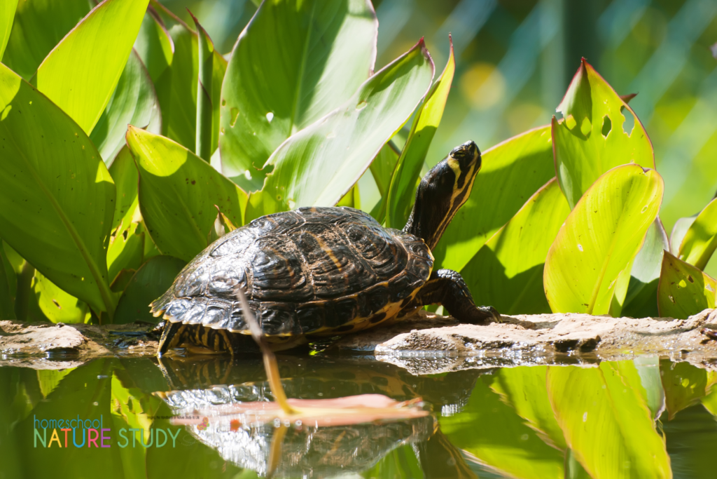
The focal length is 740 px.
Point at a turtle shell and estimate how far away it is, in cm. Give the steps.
Pixel: (302, 274)
Opposite edges: (151, 304), (430, 259)
Apparent span = sqrt((430 - 151)^2 + (304 - 259)^2) = 283 px
True span ≈ 19.2 cm
Depth = focal length * true span / apparent span = 740 * 19.2 / 283 = 50.2 cm
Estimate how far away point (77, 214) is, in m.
0.53
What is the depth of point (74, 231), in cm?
53.4
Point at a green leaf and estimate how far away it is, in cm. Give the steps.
Pixel: (417, 147)
Opposite edges: (388, 226), (451, 39)
Apparent span = sqrt((451 - 388)^2 + (226 - 39)^2) = 197 px
True span ≈ 15.8 cm
Depth = focal length * true span / apparent span = 740 * 15.8 / 197 = 59.4 cm
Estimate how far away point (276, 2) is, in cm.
62.4
